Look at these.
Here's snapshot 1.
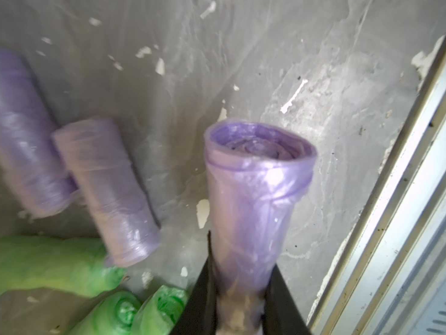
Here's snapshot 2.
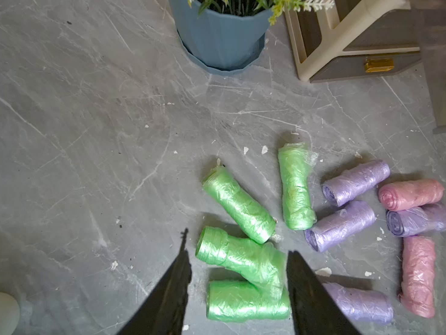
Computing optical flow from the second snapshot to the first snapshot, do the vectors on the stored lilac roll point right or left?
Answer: left
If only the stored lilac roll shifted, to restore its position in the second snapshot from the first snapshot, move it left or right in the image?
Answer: right
